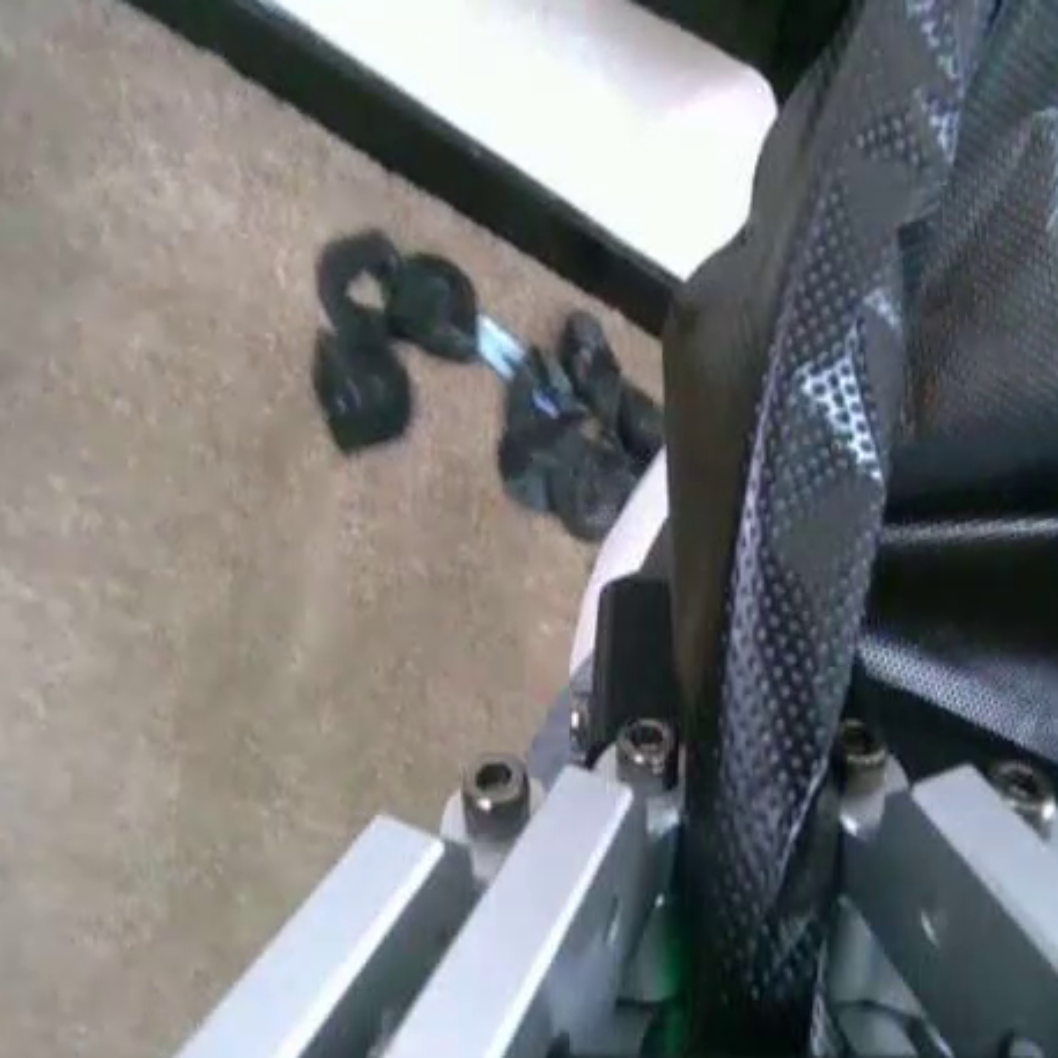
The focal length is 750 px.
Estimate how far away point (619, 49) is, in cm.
44.9
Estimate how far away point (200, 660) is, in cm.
39.5
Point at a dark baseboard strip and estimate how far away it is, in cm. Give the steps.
Pixel: (466, 167)
Edge pixels: (391, 170), (429, 112)
Apparent size = √((429 - 391)² + (170 - 112)²) = 69 px
True size ≈ 4.5 cm
Distance from the camera = focal length × true size / apparent size = 750 × 4.5 / 69 = 48.9 cm
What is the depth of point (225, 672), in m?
0.400
